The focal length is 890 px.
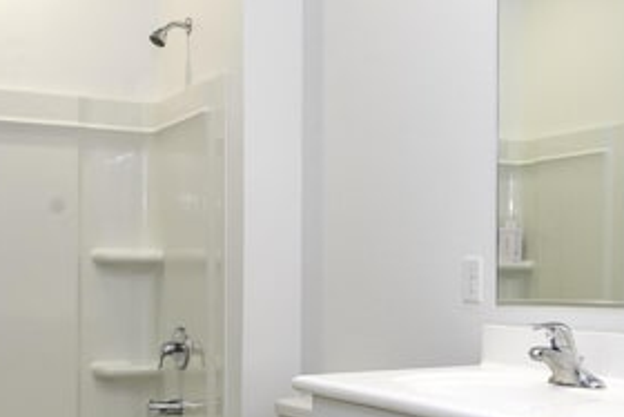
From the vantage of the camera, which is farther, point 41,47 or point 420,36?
point 41,47

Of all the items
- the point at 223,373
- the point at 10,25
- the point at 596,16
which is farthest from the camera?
the point at 10,25

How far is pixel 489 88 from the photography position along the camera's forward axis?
7.67 feet

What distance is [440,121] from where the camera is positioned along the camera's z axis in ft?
8.04

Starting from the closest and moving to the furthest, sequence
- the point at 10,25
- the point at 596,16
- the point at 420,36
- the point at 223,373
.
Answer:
the point at 596,16, the point at 420,36, the point at 223,373, the point at 10,25

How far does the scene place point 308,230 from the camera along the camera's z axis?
3.11 meters

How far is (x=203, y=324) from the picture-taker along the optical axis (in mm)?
3225

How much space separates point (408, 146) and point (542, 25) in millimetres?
518

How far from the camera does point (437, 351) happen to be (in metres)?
2.42

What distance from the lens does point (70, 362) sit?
360 centimetres

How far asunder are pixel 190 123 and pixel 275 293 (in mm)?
757

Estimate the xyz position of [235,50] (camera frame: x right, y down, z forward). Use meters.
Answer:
(-0.27, -0.54, 3.14)

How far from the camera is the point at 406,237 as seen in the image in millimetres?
2551

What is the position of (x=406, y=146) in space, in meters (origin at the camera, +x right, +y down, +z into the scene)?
(0.27, -0.18, 2.57)

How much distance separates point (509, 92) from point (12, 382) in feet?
7.49

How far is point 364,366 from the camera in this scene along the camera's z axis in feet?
8.85

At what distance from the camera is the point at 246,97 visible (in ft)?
10.1

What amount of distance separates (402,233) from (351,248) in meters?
0.28

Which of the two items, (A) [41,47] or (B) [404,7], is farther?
(A) [41,47]

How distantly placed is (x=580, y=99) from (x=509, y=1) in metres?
0.35

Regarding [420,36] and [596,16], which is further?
[420,36]

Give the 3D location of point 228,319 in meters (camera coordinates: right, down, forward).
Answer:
(-0.29, 0.39, 3.07)

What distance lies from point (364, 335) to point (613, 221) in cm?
95
